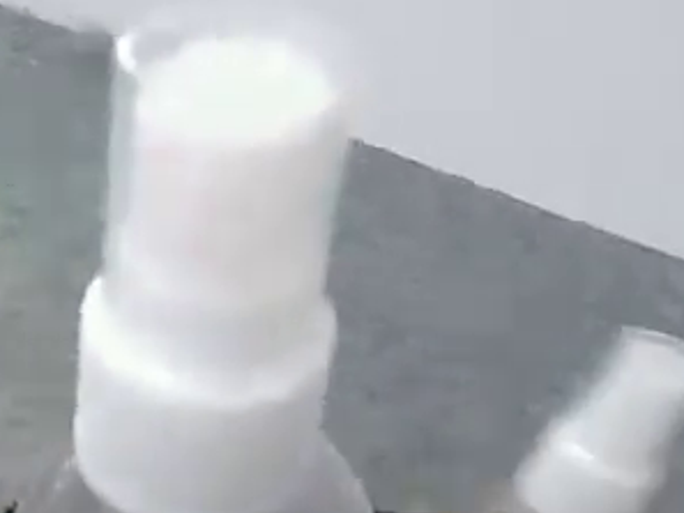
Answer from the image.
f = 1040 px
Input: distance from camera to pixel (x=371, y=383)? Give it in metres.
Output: 0.474 m
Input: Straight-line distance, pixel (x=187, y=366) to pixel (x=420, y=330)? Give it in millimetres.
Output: 410 mm
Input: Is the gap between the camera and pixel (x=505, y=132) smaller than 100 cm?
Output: Yes
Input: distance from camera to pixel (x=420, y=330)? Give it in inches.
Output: 19.9 in
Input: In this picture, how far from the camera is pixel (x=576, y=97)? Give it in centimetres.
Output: 57.6 cm
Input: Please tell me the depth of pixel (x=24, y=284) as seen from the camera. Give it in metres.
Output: 0.455 m
